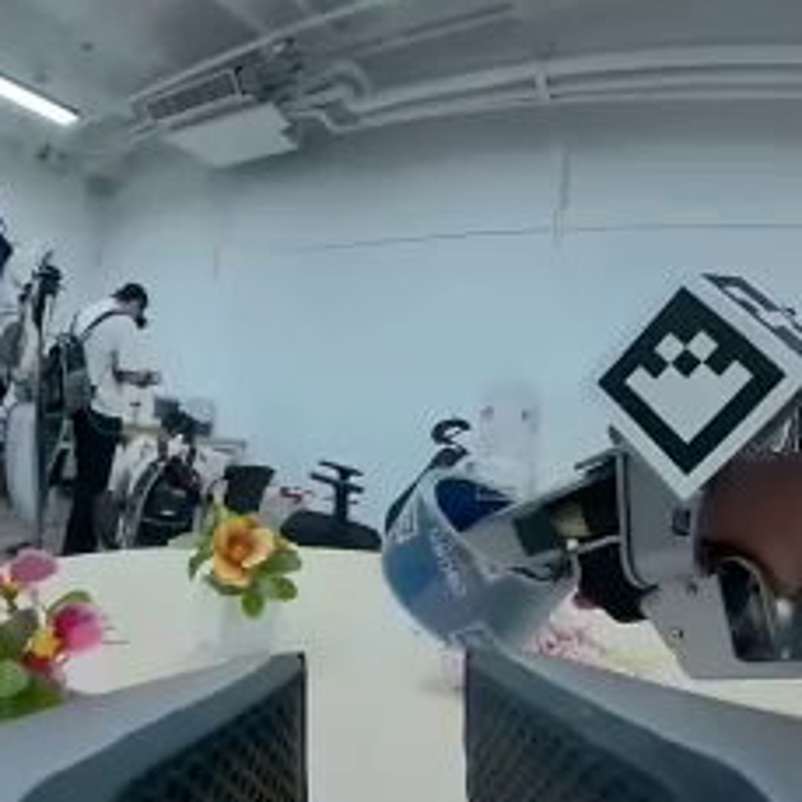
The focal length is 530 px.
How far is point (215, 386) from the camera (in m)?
4.115
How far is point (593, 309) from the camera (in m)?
2.838
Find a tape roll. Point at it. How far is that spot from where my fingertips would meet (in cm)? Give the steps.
Where the fingertips would meet: at (416, 647), depth ≈ 11.0 cm
Tape roll: at (471, 604), depth ≈ 23.6 cm
Forward = object depth - fingertip depth = 23.6 - 11.0 = 12.6 cm
Right of the fingertips ≈ 3.5 cm
Down from the fingertips ≈ 4.0 cm
Distance = √(forward² + right² + down²) = √(12.6² + 3.5² + 4.0²) = 13.7 cm
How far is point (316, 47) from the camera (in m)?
3.261
